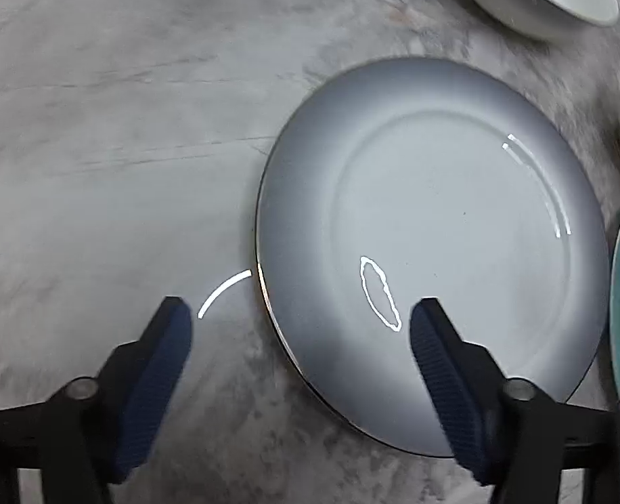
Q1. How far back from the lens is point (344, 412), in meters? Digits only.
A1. 0.186

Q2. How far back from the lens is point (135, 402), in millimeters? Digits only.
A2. 77

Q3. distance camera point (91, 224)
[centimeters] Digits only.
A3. 19.5

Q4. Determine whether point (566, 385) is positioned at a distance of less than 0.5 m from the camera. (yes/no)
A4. yes

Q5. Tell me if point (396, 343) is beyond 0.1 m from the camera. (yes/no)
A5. yes

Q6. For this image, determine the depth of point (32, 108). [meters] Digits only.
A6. 0.197

